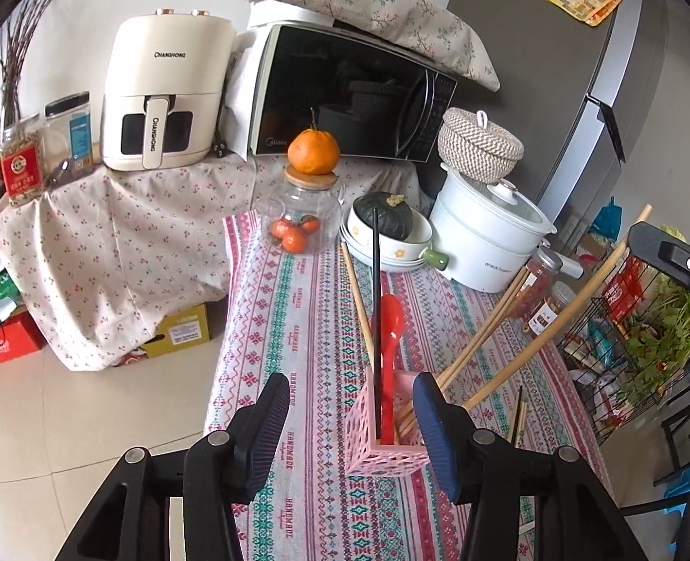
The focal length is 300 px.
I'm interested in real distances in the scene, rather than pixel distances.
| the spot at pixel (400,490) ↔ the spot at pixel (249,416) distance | 0.257 m |
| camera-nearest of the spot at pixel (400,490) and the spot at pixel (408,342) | The spot at pixel (400,490) |
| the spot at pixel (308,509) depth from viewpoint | 0.219 m |
